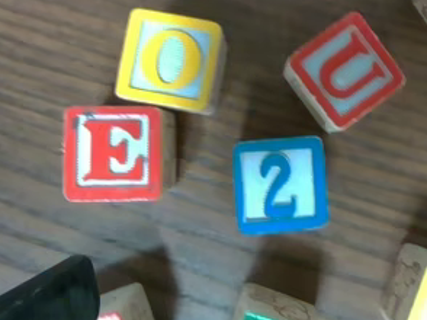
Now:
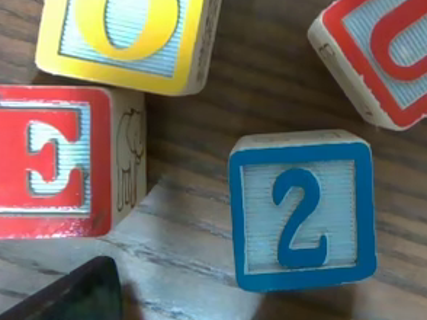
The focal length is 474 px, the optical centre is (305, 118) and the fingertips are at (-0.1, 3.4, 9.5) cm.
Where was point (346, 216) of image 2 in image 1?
[307, 184]
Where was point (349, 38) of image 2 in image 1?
[306, 74]
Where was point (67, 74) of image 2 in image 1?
[134, 99]
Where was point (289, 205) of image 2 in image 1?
[271, 178]
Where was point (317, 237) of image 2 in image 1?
[289, 198]
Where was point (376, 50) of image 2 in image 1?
[323, 80]
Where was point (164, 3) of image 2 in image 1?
[193, 56]
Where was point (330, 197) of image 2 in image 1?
[297, 172]
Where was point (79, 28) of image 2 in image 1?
[142, 71]
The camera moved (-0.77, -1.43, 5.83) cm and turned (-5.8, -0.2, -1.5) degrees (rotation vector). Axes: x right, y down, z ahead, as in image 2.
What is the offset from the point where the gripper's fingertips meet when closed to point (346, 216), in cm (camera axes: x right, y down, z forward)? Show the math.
In image 1: (307, 184)
Lens distortion: small
Corrected for the turn = (307, 184) rotated by (5.8, 0.2, 1.5) degrees = (308, 136)
Disparity in y = 136 - 216 = -80 px
Pixels from centre = 136 - 118 = 18 px
Depth = (focal length * move down - pixels from centre * move ahead) / disparity = (474 * (-1.43) - 18 * 5.83) / (-80) = (-677.82 - 104.94) / (-80) = -782.76 / (-80) = 9.8 cm
Right of the camera = (x - centre x) * depth / focal length = (346 - 305) * 9.8 / 474 = 0.8 cm
Down from the camera = (y - centre y) * depth / focal length = (216 - 118) * 9.8 / 474 = 2.0 cm
From the fingertips = (right, down, depth) - fingertips = (0.8, 2.0, 9.8) - (-0.1, 3.4, 9.5) = (0.9, -1.4, 0.3) cm
Between the fingers? maybe
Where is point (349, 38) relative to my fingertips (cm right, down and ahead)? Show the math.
In image 1: (306, 74)
Lens distortion: small
Corrected for the turn = (306, 74) rotated by (5.8, 0.2, 1.5) degrees = (309, 25)
Disparity in x = 309 - 349 = -40 px
Pixels from centre = 309 - 305 = 4 px
Depth = (focal length * move right - pixels from centre * move ahead) / disparity = (474 * (-0.77) - 4 * 5.83) / (-40) = (-364.98 - 23.32) / (-40) = -388.3 / (-40) = 9.7 cm
Right of the camera = (x - centre x) * depth / focal length = (349 - 305) * 9.7 / 474 = 0.9 cm
Down from the camera = (y - centre y) * depth / focal length = (38 - 118) * 9.7 / 474 = -1.6 cm
From the fingertips = (right, down, depth) - fingertips = (0.9, -1.6, 9.7) - (-0.1, 3.4, 9.5) = (1.0, -5.0, 0.2) cm
Between the fingers? no
